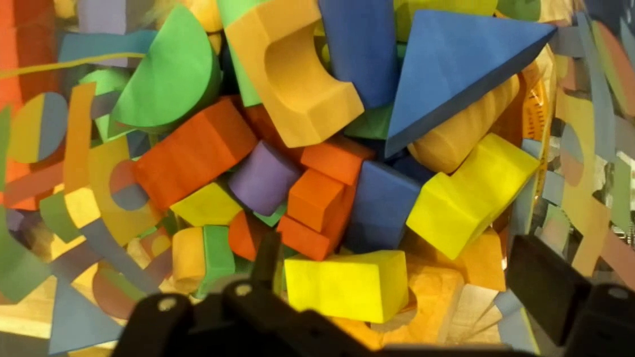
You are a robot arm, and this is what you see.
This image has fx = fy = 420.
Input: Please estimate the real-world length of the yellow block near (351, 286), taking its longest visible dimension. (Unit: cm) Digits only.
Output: 8.0
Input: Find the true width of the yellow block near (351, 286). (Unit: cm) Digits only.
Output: 4.0
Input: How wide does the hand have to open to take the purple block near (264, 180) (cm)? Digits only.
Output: 3.6
